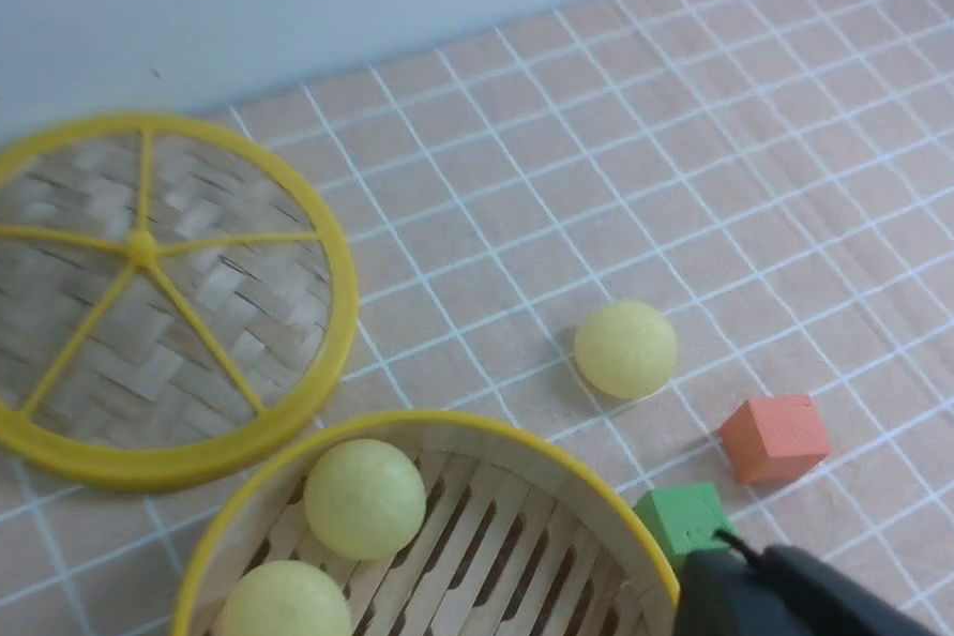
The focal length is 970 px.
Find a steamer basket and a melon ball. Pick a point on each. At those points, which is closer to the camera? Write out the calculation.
Steamer basket: pixel (141, 291), depth ≈ 47.6 cm
Melon ball: pixel (365, 487), depth ≈ 41.8 cm
Compare the depths: 41.8 < 47.6
Closer to the camera: melon ball
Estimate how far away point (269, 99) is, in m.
0.594
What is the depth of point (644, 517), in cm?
47.8
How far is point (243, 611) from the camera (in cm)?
38.9
